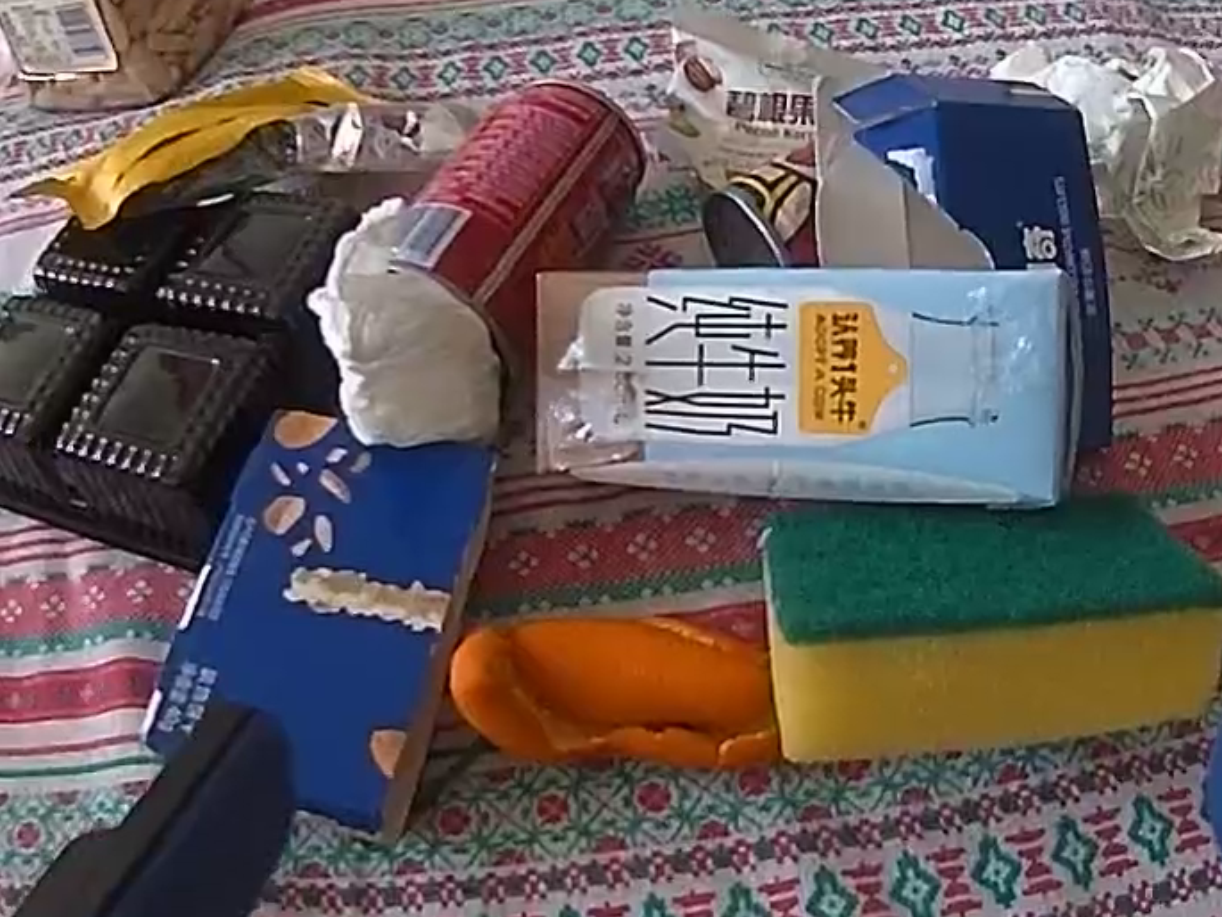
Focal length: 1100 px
Prompt: Suppose the image is mirrored across its horizontal midline. Is the white tissue wad then left or right of centre?
Response: Left.

Prompt: Does nudging the white tissue wad on its right side, as the camera sees it, move it closer or farther, relative to the yellow-green sponge?
Response: Farther.

Prompt: Reading the photo as a north-up map, which of the yellow-green sponge or the white tissue wad would you reach first when walking in from its northern edge?
Response: The white tissue wad.

Prompt: If this photo were printed on thin paper and viewed from the back against a light, which side would the light blue milk carton at (816, 384) be on, right or left?
Response: Left.

